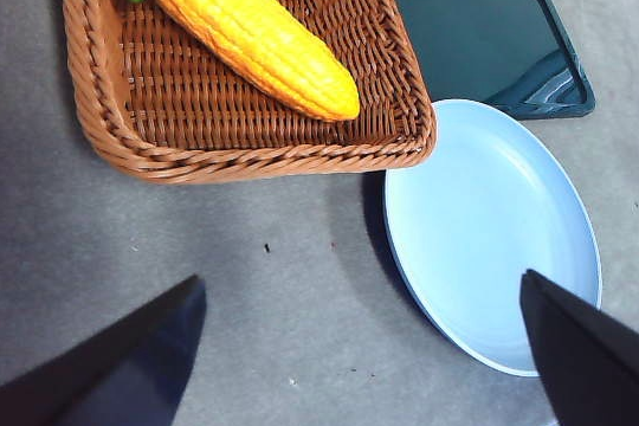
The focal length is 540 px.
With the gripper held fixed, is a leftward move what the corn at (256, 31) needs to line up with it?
No
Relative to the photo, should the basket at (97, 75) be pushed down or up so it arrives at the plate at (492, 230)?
down
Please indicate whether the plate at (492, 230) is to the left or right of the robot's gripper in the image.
right
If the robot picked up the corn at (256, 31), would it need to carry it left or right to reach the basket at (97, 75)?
left
